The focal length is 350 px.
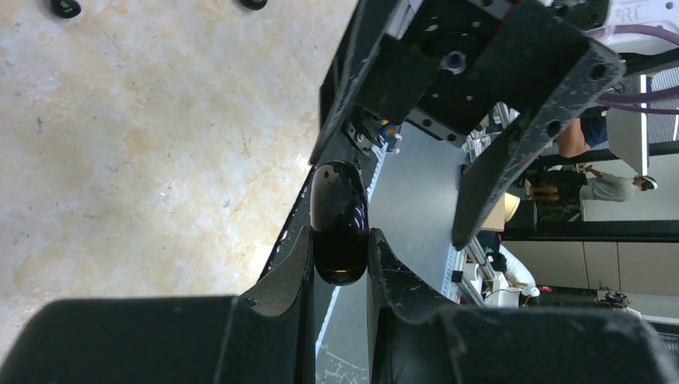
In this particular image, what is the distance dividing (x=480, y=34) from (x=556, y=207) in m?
4.595

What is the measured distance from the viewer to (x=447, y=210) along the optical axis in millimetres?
824

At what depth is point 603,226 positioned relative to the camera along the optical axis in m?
3.755

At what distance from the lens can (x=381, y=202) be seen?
0.587m

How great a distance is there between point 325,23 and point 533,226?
4086 millimetres

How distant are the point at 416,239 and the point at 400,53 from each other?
0.520m

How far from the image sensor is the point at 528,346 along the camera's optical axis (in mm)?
31

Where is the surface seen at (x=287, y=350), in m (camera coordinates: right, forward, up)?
(-0.010, 0.060, -0.028)

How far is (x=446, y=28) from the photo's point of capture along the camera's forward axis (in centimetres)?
20.1

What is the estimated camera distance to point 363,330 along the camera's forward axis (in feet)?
1.686

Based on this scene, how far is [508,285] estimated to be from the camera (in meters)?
1.026

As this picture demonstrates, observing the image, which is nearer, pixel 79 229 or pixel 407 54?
pixel 407 54

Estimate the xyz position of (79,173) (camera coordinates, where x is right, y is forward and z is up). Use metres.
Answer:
(-0.194, 0.250, 0.014)

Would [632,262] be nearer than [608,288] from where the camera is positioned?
Yes

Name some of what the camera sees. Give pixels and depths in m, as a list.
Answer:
- case (339, 223): 0.125 m

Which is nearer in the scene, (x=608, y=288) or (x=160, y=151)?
(x=160, y=151)

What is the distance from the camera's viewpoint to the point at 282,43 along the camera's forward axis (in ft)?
1.403

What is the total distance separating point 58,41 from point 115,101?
0.051 metres
